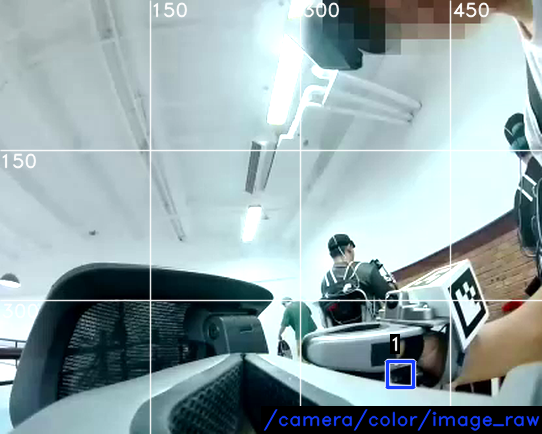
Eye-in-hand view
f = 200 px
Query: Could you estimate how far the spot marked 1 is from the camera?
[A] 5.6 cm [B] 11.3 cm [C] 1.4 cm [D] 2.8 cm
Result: [B]
